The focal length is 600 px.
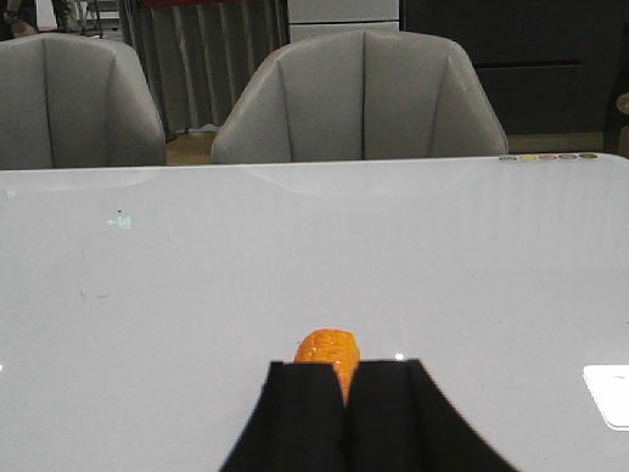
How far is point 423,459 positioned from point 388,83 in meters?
0.99

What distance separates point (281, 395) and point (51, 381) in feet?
1.28

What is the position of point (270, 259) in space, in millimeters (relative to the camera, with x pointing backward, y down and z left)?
(-600, 24, 44)

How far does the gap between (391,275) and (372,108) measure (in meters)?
0.55

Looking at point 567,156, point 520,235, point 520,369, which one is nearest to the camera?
point 520,369

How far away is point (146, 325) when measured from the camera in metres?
0.50

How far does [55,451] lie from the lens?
0.37m

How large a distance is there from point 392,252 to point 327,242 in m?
0.07

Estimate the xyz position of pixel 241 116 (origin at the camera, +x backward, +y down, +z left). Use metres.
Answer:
(-1.003, -0.199, 0.121)

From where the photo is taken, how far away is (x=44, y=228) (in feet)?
2.33

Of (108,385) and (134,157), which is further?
(134,157)

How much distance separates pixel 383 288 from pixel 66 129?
900mm

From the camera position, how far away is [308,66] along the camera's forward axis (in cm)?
104.5

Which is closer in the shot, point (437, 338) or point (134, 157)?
point (437, 338)

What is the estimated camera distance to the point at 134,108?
1116mm

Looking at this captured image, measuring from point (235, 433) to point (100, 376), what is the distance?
4.87 inches

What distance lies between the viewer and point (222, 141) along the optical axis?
0.99 m

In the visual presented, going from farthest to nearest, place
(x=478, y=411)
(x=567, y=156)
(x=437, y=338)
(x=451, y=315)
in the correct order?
(x=567, y=156)
(x=451, y=315)
(x=437, y=338)
(x=478, y=411)

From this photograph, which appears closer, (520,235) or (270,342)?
(270,342)

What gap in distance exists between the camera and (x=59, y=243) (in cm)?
66.5

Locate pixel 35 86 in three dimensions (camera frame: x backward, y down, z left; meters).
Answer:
(-1.199, -0.289, 0.540)

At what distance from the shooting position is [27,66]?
1193mm

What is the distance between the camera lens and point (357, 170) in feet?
2.78
